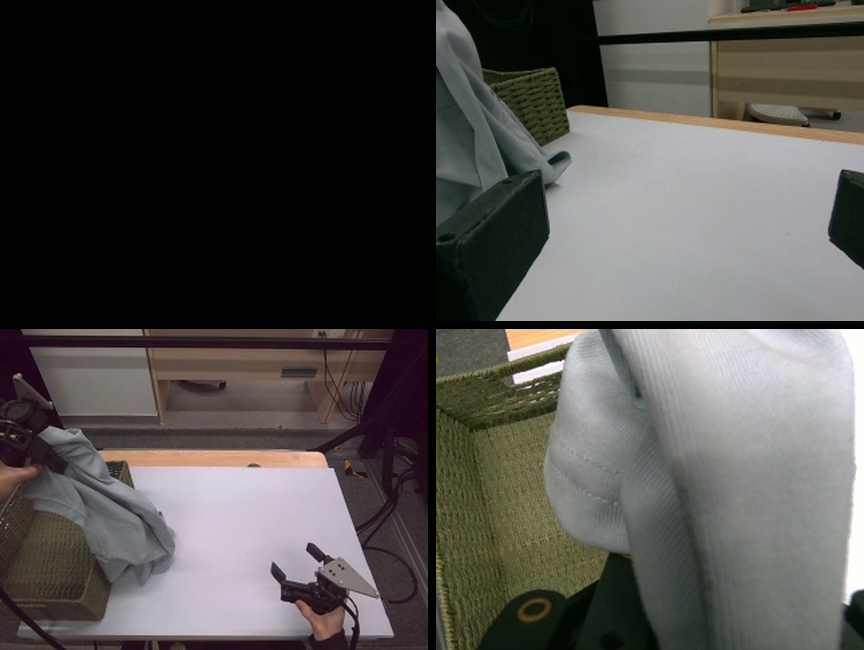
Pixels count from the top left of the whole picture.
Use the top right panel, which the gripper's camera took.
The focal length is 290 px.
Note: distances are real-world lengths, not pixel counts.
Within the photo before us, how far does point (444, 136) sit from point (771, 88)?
138.4 centimetres

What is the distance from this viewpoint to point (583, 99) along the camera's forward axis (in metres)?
1.695

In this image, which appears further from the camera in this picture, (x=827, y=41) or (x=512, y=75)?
(x=827, y=41)

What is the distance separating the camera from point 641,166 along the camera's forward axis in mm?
401

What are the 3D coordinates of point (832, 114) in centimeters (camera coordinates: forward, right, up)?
(179.9, 116.6, 29.5)

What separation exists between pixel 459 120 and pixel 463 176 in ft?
0.186

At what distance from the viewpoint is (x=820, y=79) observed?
1232mm

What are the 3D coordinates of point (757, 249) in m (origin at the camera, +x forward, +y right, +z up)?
(0.246, 0.093, -0.076)

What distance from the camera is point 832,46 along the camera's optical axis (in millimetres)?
1144

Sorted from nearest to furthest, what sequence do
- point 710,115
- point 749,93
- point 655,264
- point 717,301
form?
point 717,301, point 655,264, point 749,93, point 710,115

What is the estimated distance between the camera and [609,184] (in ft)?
1.209

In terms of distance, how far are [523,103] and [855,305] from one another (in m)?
0.477

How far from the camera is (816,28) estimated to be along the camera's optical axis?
942mm

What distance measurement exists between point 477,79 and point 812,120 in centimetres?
189.0

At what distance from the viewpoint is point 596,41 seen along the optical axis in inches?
57.69

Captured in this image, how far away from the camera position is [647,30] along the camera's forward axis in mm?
1546

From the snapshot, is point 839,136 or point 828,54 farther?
point 828,54
